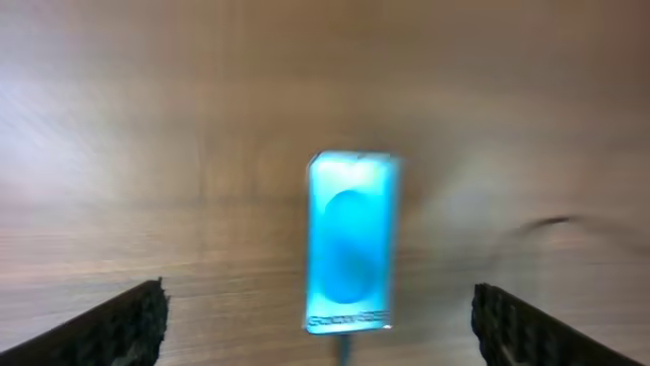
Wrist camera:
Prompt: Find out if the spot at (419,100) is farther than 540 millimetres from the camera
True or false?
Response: false

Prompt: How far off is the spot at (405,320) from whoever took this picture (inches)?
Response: The spot at (405,320) sits about 12 inches away.

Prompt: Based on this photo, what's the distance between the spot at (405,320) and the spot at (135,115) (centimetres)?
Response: That's roughly 28 centimetres.

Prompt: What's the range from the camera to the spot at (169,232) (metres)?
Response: Depth: 0.24 metres.

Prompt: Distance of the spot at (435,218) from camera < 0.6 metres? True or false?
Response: true

